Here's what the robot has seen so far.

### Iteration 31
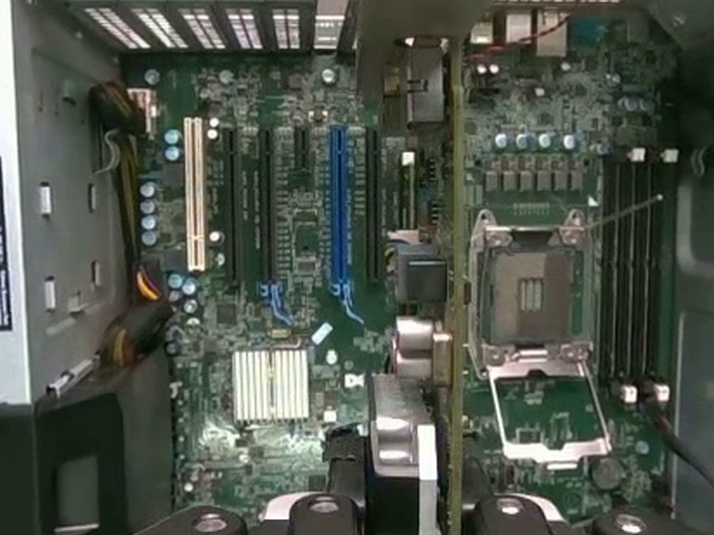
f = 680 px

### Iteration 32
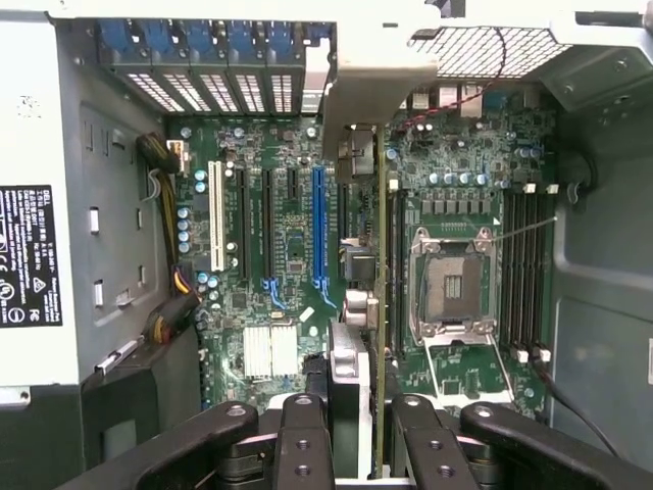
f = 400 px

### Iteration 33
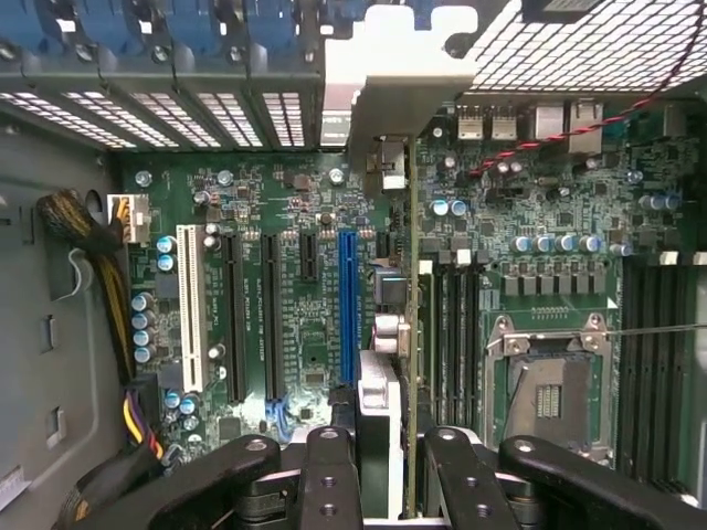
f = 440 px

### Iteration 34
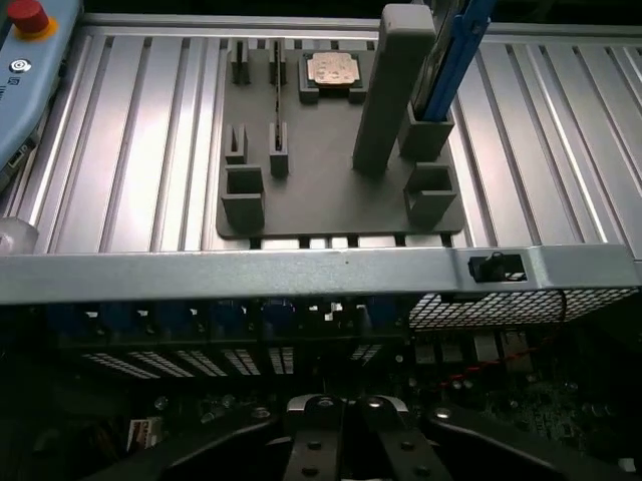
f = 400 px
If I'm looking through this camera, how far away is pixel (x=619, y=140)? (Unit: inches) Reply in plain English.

Pixel (x=619, y=140) sits about 15.4 inches away.

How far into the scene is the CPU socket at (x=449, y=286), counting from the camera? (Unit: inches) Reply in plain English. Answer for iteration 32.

The CPU socket at (x=449, y=286) sits about 13.6 inches away.

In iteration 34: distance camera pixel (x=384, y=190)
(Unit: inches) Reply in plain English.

Depth: 13.6 inches.

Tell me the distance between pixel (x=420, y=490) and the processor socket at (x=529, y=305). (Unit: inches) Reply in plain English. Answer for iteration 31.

Roughly 12.1 inches in a straight line.

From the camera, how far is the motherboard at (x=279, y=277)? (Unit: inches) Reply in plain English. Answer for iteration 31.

About 15.8 inches from the camera.

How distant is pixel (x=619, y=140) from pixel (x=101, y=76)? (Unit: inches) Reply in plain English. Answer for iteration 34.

roughly 20.6 inches

